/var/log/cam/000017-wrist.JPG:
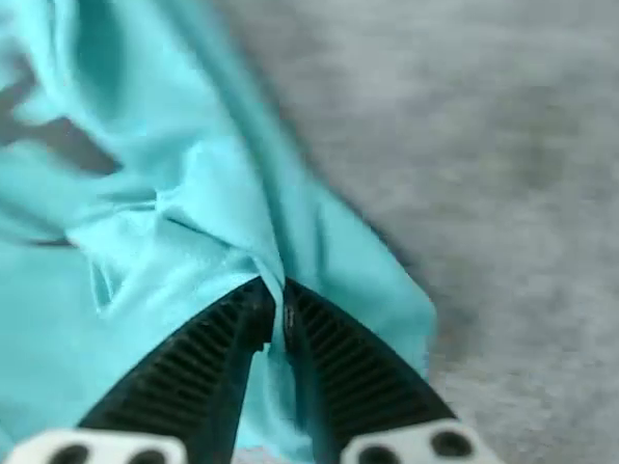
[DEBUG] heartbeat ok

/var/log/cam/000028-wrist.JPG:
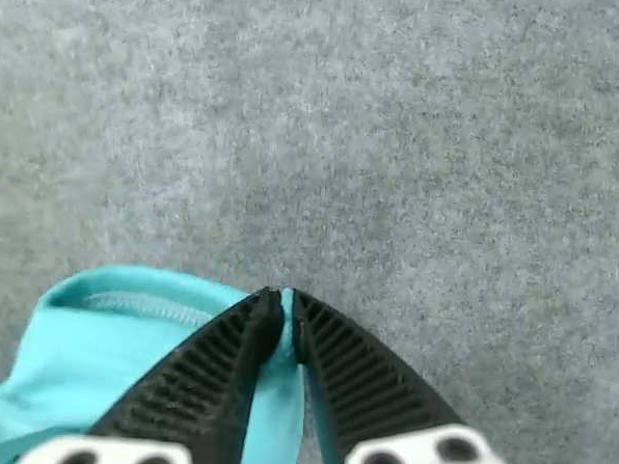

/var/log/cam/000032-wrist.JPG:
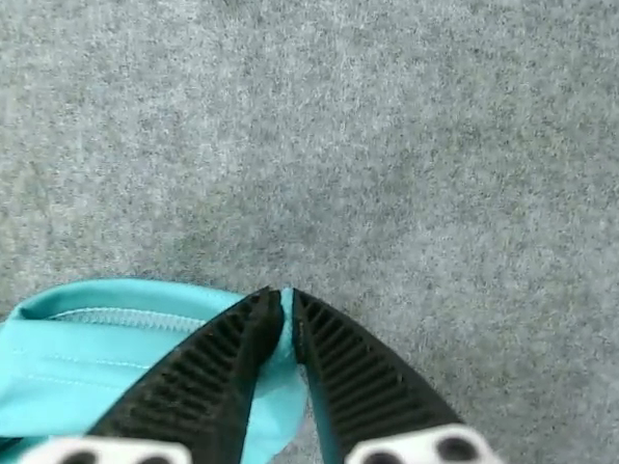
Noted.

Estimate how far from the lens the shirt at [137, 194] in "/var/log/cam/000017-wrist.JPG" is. 14.1 cm.
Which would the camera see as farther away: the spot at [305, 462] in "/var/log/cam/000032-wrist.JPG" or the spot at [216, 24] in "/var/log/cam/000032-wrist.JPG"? The spot at [305, 462] in "/var/log/cam/000032-wrist.JPG".
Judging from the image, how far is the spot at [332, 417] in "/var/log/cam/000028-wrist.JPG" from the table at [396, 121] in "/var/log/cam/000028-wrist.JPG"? 18.0 cm.
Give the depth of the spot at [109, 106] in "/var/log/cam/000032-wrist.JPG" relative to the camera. 19.8 cm.
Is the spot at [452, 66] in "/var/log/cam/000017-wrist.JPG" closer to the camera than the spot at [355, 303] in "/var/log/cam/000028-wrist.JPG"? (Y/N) Y.
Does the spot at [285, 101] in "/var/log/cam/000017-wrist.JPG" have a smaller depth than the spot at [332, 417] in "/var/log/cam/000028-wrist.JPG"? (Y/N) N.
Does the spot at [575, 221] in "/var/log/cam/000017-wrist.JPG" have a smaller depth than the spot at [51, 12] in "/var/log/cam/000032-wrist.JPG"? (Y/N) Y.
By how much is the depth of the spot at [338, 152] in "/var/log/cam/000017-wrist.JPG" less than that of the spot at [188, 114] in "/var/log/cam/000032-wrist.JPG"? 5.9 cm.
